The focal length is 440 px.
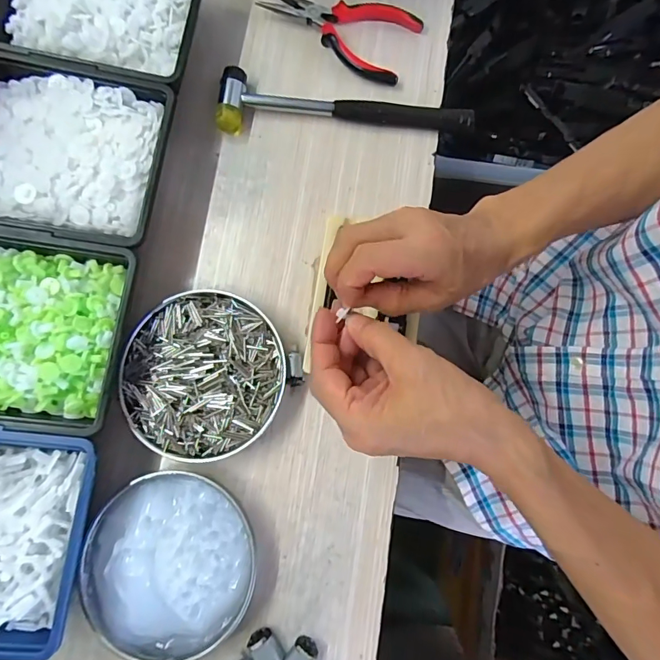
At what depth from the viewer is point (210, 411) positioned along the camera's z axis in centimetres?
36.3

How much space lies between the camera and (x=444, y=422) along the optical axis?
0.797 ft

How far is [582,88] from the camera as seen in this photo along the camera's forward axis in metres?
0.467

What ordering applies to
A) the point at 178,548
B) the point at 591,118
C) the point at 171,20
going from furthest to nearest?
the point at 591,118, the point at 171,20, the point at 178,548

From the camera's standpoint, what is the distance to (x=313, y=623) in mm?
359

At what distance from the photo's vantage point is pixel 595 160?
0.307 meters

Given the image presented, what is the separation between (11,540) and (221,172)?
331 millimetres

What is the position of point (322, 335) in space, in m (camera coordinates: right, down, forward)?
(-0.004, 0.002, 0.282)

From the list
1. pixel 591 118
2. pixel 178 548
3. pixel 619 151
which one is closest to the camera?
pixel 619 151

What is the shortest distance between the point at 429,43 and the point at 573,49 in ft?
0.680

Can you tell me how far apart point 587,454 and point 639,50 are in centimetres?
45.9

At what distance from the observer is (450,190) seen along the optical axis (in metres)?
0.500

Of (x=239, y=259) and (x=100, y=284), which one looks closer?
(x=100, y=284)

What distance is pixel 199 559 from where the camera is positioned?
0.349m

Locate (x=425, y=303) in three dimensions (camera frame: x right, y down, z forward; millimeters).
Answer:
(65, -19, 293)

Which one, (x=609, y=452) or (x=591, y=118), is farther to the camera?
(x=591, y=118)

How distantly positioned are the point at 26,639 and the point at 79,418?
0.149 meters

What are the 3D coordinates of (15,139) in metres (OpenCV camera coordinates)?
(-0.250, -0.154, 0.352)

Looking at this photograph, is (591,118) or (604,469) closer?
(604,469)

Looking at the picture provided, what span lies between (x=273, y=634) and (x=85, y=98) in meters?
0.454

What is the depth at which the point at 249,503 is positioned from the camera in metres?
0.375

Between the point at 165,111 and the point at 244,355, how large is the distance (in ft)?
0.721

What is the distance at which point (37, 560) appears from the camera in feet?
1.062
